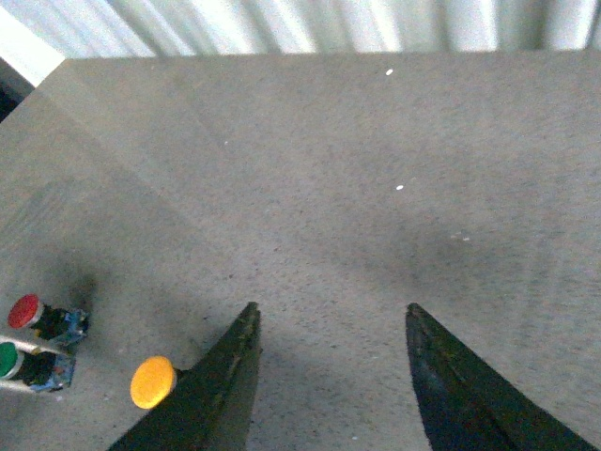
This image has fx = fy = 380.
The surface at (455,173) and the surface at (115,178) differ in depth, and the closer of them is the surface at (455,173).
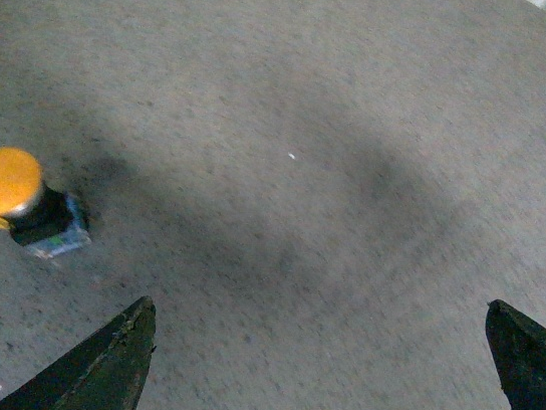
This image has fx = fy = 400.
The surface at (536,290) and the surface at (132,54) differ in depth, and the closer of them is the surface at (536,290).
